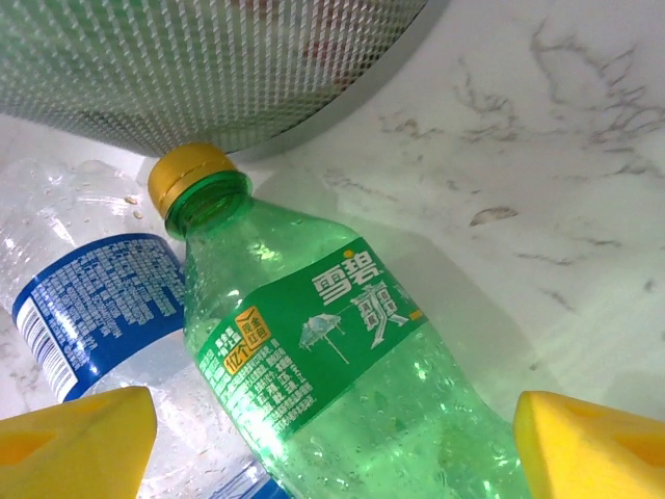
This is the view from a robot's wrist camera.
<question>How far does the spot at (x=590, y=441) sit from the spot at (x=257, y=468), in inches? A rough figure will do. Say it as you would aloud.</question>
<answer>four inches</answer>
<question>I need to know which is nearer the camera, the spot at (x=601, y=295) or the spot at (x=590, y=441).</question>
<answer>the spot at (x=590, y=441)</answer>
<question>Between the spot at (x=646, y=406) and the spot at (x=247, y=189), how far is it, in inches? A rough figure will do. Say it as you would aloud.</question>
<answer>five inches</answer>
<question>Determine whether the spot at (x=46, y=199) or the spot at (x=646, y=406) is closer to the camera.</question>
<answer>the spot at (x=646, y=406)</answer>
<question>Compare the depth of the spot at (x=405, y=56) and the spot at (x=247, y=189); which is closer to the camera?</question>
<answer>the spot at (x=247, y=189)</answer>
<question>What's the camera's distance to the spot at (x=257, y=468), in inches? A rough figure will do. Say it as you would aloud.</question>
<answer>five inches</answer>
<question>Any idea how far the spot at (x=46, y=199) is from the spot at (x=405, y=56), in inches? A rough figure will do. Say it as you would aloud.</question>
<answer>five inches</answer>
